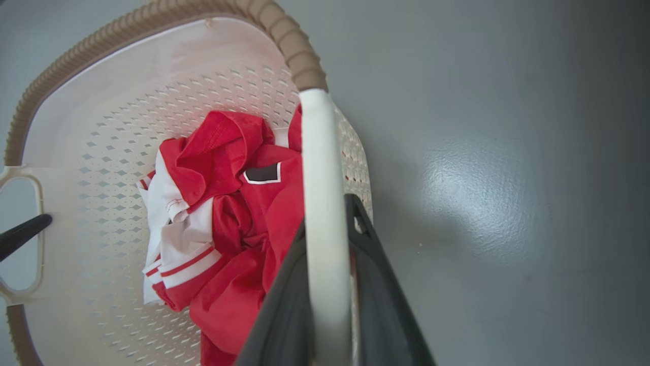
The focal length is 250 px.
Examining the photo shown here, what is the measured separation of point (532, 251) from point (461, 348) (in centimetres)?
9.8

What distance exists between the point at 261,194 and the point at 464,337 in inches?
7.96

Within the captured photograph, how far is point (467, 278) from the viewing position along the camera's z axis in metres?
0.203

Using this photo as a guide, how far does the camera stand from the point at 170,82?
174mm

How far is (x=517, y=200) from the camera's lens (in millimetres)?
192

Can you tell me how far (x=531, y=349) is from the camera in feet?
0.611

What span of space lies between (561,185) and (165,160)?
1.049 ft

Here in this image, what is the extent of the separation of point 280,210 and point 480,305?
0.179 m

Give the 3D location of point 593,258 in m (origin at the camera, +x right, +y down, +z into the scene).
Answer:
(0.199, 0.056, 0.176)

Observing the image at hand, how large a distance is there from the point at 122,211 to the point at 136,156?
5.7 cm

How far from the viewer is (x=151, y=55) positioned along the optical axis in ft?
0.486

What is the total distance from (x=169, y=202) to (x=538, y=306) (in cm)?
30.5

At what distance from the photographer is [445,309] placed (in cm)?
20.7

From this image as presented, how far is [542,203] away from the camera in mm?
186

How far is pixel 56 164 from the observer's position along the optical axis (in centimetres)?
19.7

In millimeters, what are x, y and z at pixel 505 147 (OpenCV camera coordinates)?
(143, -28, 195)

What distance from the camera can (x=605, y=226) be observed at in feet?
0.566

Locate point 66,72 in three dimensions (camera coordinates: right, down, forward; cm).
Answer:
(-16.6, -7.1, 15.1)
